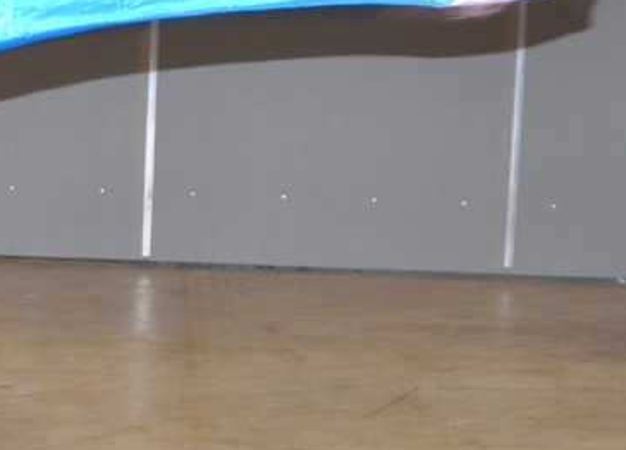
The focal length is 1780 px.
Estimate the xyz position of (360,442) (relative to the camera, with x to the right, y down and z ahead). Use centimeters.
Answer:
(10, 48, 399)

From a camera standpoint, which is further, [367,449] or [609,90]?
[609,90]

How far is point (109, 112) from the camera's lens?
5582 millimetres

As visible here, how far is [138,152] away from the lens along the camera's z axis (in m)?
5.61

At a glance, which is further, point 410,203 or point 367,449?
point 410,203

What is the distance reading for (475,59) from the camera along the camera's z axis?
18.5 ft

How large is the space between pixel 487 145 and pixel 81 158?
1.29 m

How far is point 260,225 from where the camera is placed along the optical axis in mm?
5657

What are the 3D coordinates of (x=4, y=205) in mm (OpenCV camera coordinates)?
(-977, -61, 5588)

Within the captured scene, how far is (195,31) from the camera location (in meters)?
5.57

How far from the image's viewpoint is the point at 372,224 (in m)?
5.69

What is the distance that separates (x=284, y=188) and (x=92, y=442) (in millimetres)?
1896

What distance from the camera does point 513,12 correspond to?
18.4 ft

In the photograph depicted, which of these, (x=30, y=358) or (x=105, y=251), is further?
(x=105, y=251)

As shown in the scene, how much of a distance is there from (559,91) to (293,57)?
2.79 ft

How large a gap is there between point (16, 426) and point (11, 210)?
68.2 inches

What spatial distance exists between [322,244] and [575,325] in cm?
90

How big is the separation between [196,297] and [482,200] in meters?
1.03

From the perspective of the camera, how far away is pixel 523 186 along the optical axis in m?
5.71

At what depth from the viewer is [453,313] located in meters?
5.23

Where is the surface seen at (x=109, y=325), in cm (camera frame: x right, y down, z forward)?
(-56, 28, 487)
